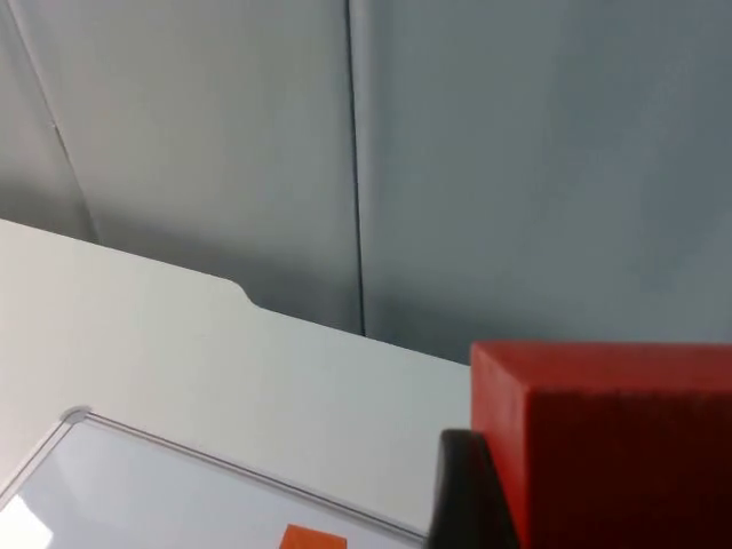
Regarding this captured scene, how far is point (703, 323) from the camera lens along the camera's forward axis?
66.3 centimetres

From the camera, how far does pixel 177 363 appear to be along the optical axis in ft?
2.48

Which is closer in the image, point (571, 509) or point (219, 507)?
point (571, 509)

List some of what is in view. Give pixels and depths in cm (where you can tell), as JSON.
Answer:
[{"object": "orange cube", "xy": [312, 535]}, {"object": "red cube", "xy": [619, 424], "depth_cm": 8.3}]

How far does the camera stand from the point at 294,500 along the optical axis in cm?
63.1

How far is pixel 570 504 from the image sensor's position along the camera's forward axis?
0.279ft

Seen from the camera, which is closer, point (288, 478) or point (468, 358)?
point (288, 478)

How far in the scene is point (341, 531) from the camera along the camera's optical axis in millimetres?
610

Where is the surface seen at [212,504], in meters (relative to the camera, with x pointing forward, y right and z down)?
(0.628, -0.137, 0.189)

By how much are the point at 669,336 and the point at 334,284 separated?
14.58 inches

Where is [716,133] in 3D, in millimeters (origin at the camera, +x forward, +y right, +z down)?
(538, 269, -124)

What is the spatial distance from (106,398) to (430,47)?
0.47 meters

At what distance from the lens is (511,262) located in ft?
2.31

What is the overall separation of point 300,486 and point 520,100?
39.3cm

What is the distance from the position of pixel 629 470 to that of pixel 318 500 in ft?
1.90

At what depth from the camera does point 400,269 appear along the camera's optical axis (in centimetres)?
77.6

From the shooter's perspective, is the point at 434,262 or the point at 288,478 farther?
the point at 434,262

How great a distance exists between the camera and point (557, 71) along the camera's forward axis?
1.818 ft
